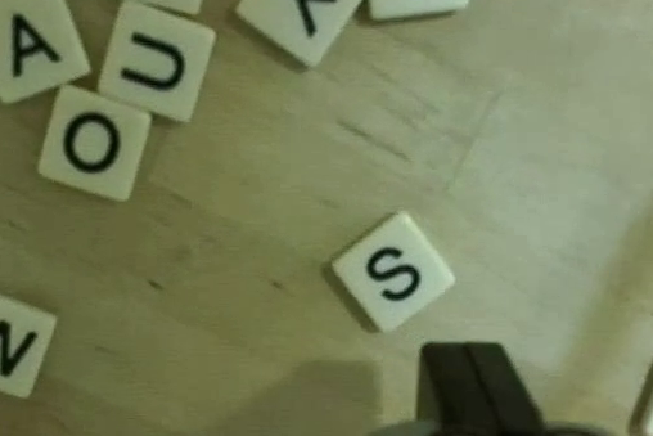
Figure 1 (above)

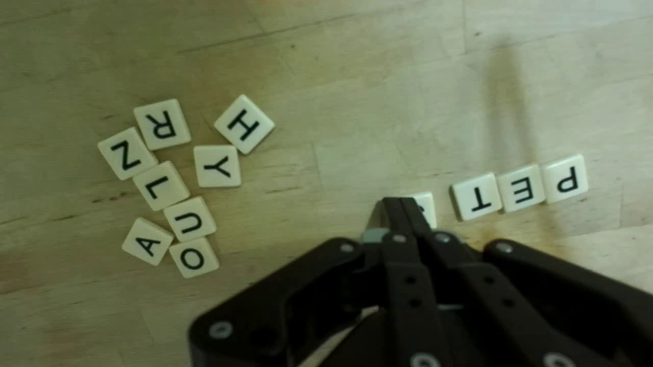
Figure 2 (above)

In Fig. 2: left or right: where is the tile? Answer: Left
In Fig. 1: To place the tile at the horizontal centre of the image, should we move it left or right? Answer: Right
